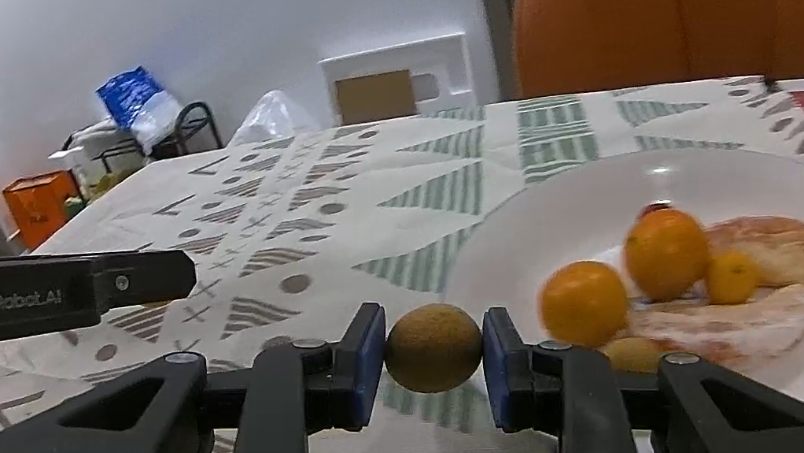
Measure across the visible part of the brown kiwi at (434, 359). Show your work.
True size ~ 2.0 cm
Opposite edges: (434, 303), (434, 393)
Apparent size = 393 - 303 = 90 px
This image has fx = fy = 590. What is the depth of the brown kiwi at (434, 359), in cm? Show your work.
Distance from the camera = focal length * true size / apparent size = 590 * 2.0 / 90 = 13.1 cm
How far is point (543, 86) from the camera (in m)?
0.682
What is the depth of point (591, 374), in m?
0.086
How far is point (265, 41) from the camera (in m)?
1.831
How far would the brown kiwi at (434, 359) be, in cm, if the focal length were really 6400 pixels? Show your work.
Distance from the camera = focal length * true size / apparent size = 6400 * 2.0 / 90 = 142.2 cm
